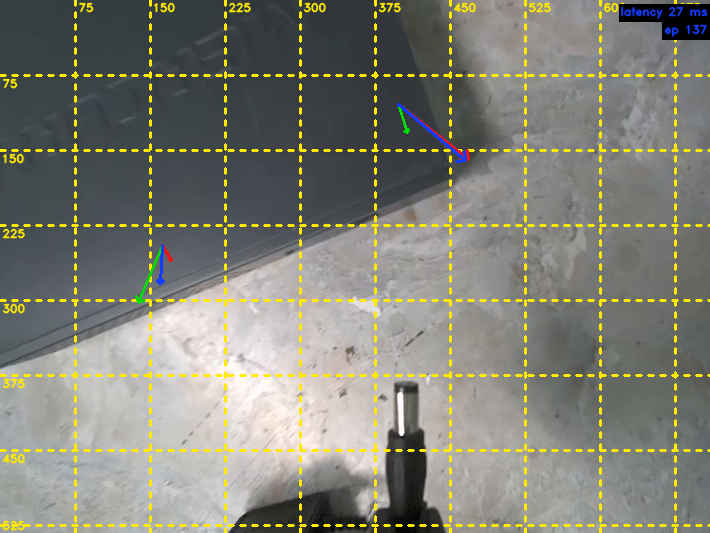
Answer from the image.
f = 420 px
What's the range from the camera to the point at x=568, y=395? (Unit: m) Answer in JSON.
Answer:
{"result_m": 0.134}
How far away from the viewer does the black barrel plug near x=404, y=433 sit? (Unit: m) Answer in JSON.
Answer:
{"result_m": 0.087}
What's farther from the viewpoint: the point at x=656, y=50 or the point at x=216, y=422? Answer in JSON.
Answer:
{"result": "point at x=216, y=422"}
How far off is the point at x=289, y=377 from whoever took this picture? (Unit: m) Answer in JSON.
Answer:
{"result_m": 0.156}
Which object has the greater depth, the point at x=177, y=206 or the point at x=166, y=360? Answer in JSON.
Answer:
{"result": "point at x=166, y=360"}
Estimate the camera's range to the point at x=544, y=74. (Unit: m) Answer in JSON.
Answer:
{"result_m": 0.130}
